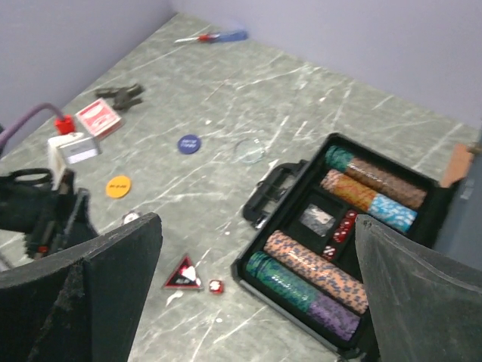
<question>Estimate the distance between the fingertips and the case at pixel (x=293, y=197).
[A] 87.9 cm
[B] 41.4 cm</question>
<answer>B</answer>
